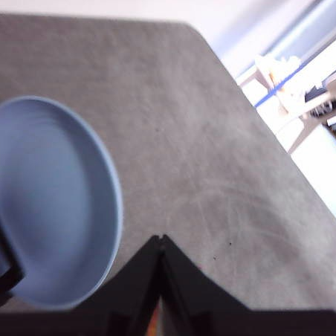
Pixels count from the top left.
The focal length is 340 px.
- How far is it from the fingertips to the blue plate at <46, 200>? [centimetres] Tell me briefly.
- The blue plate at <46, 200> is 25.5 centimeters away.
